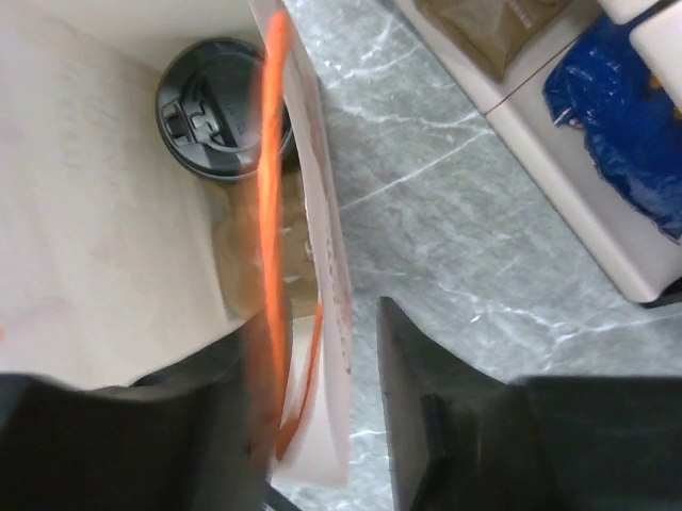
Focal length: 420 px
Which of the point at (64, 326) or the point at (125, 116) is the shorter distance from the camera? Tell me briefly.
The point at (64, 326) is closer to the camera.
How far is the point at (162, 44) from me, looking through this camera? Tell me briefly.
Roughly 24.7 cm from the viewpoint.
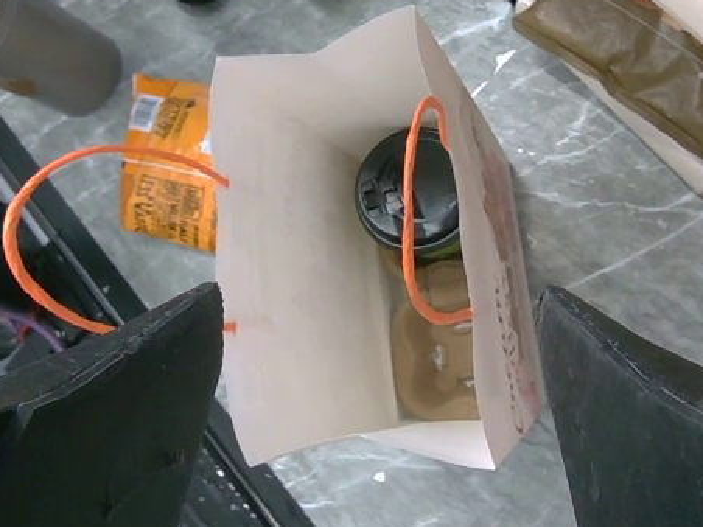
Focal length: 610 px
Which of the point at (140, 341) or the point at (176, 72) is the shorter distance from the camera? Tell me briefly.
The point at (140, 341) is closer to the camera.
How far is the point at (532, 271) from me, looking through this camera? Tell me briefly.
Roughly 50.7 cm from the viewpoint.
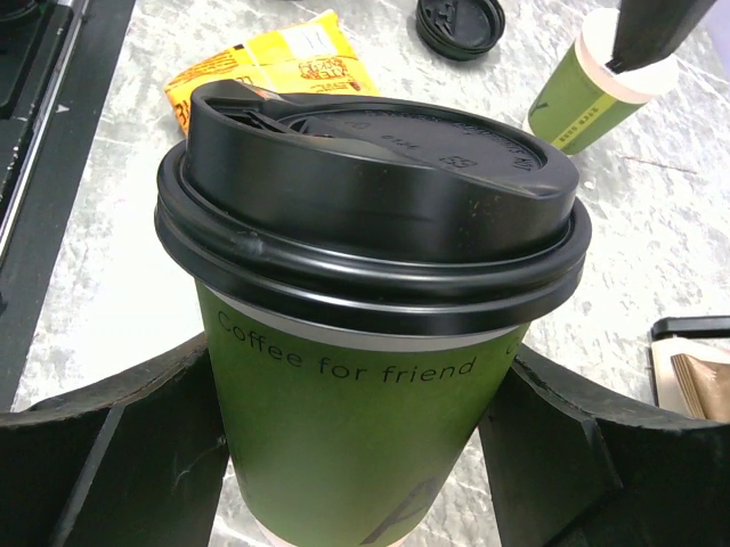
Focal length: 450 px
Which of the point at (293, 467) or the point at (546, 225) is the shorter distance from the camera? Tell me briefly.
The point at (546, 225) is closer to the camera.
How far is the point at (650, 336) from me, looking through this camera? Tell me briefly.
Roughly 38.9 cm from the viewpoint.
